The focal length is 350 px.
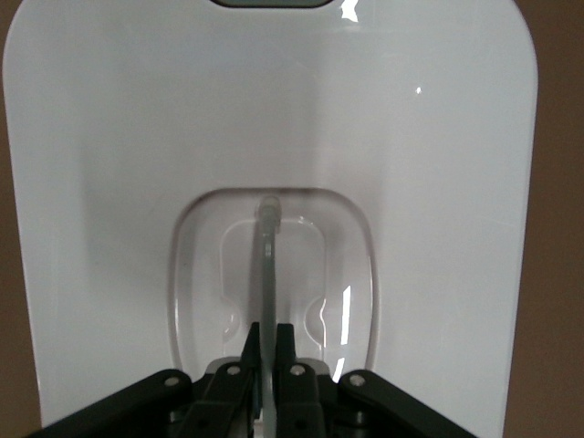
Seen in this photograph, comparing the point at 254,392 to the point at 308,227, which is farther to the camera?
the point at 308,227

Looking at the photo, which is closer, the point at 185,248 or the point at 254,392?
the point at 254,392

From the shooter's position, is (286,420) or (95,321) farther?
(95,321)

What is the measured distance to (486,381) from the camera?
17.3cm

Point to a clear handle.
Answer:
(267, 275)

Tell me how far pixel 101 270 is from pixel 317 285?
0.328ft

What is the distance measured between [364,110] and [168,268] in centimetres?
11.3

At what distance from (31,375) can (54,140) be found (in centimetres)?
13.0

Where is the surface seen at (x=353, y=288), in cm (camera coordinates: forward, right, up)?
(16.5, 2.7, -3.1)

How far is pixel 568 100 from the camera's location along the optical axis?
0.169 metres

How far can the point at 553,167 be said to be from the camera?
175 mm

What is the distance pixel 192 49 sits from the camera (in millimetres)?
144

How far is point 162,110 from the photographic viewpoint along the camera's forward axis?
0.490 ft

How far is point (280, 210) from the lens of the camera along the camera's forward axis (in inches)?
6.21

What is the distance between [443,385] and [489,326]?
37 mm

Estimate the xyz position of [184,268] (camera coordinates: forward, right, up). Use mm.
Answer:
(164, -51, -21)

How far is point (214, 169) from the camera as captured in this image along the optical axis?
0.505 ft

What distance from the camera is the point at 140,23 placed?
0.142 metres
